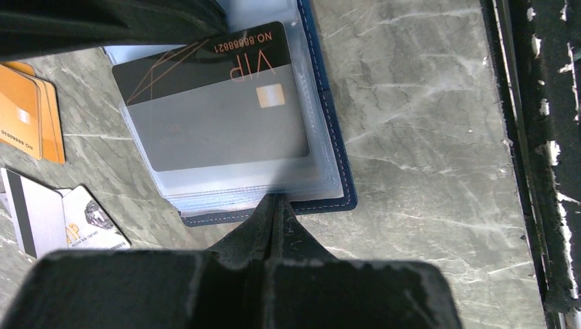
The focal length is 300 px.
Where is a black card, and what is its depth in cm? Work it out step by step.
Pixel: (210, 92)
Endpoints: (196, 43), (226, 164)
Apparent size = √((226 - 196)² + (164 - 43)²) = 125 px
Physical size ≈ 5.4 cm
Distance = focal length × physical size / apparent size = 300 × 5.4 / 125 = 13.0 cm
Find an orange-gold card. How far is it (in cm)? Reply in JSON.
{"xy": [18, 90], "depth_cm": 17.3}
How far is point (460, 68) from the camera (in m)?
0.108
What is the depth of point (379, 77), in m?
0.118
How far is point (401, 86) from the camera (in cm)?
11.7
